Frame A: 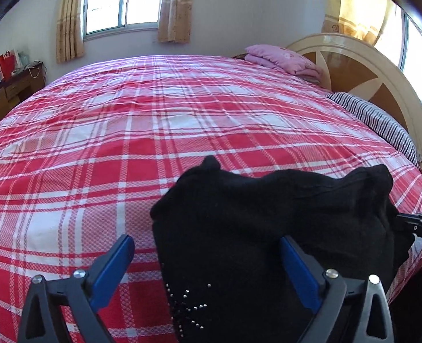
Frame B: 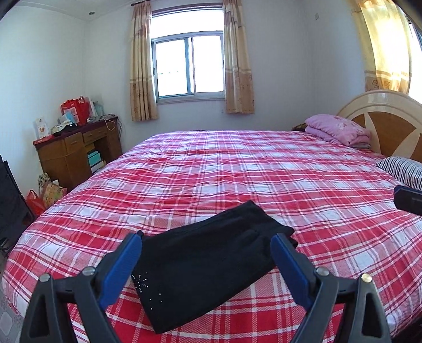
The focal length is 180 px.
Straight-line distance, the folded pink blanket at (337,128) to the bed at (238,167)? 39.4 inches.
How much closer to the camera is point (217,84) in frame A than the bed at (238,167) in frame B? 9.4 inches.
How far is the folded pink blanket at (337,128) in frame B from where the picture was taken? 41.8 inches.
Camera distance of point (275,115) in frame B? 85.6 inches.
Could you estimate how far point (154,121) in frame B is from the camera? 90.0 inches.
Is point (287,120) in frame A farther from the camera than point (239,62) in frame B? Nope.
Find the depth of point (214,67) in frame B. 82.2 inches.
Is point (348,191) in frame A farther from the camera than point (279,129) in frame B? Nope.
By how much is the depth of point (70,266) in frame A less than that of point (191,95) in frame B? 83.3 inches.
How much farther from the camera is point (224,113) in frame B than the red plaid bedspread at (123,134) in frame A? 79.2 inches.
